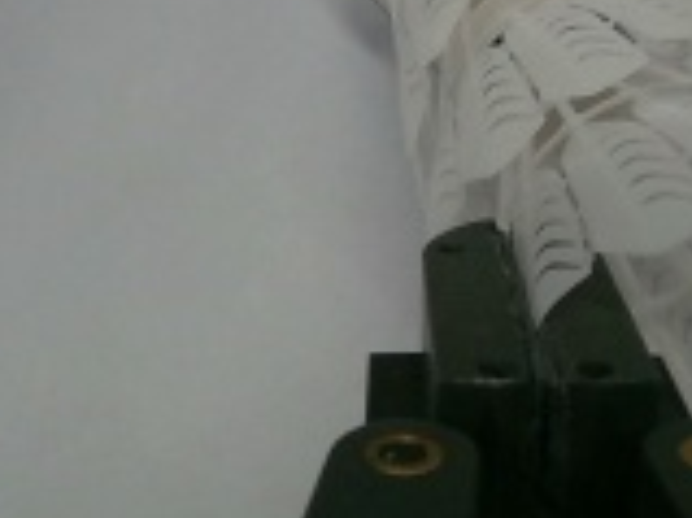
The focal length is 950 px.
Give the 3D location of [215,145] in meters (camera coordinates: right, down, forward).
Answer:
(-0.023, -0.020, 0.170)

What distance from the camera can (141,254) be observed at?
0.159 meters

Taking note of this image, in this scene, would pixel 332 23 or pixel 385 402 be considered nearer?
pixel 385 402

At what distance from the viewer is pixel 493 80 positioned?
108 mm

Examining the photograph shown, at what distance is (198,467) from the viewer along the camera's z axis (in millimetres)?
138

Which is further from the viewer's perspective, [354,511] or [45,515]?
[45,515]

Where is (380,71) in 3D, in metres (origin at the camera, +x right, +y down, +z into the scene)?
(0.007, -0.034, 0.174)

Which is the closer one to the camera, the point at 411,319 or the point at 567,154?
the point at 567,154

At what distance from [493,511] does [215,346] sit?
80 mm

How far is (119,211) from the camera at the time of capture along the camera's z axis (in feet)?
0.540

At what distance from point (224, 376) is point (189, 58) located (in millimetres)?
68

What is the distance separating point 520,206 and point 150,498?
0.072 metres

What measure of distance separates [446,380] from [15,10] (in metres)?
0.154

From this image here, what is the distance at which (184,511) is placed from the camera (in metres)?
0.134

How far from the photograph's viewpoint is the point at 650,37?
102 millimetres

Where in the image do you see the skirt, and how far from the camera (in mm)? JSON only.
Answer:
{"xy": [655, 132], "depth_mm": 93}

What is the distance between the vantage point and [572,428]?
0.073m

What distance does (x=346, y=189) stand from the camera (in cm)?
16.0
